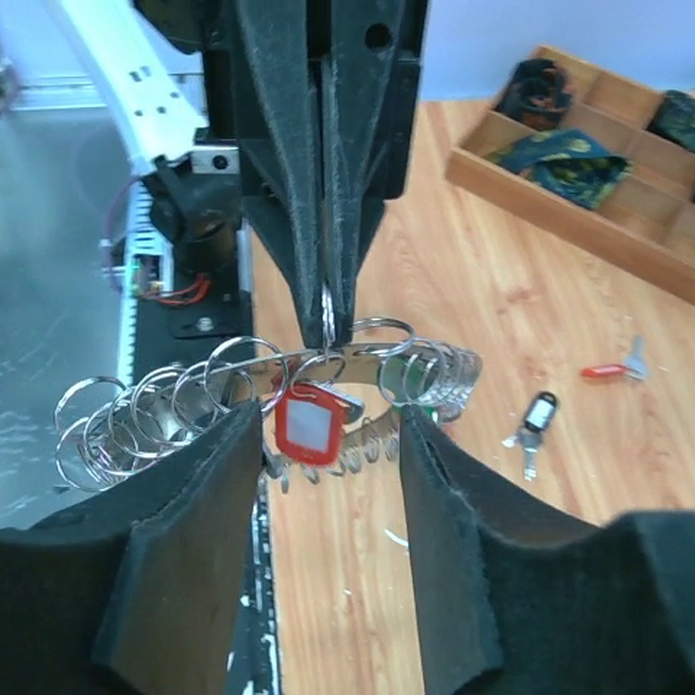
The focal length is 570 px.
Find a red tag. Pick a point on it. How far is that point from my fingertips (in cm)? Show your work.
Where the fingertips would meet: pixel (328, 418), depth ~ 14.9 cm
Red tag: pixel (310, 413), depth ~ 15.9 cm
Forward = object depth - fingertip depth = 15.9 - 14.9 = 1.0 cm
Right of the fingertips ~ -0.6 cm
Down from the fingertips ~ 0.0 cm
Straight-line distance = sqrt(forward**2 + right**2 + down**2) = sqrt(1.0**2 + (-0.6)**2 + 0.0**2) = 1.2 cm
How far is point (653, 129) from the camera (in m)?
0.690
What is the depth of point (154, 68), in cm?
44.6
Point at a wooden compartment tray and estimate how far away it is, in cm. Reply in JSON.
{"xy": [649, 228], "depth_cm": 66.1}
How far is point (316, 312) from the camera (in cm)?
14.8
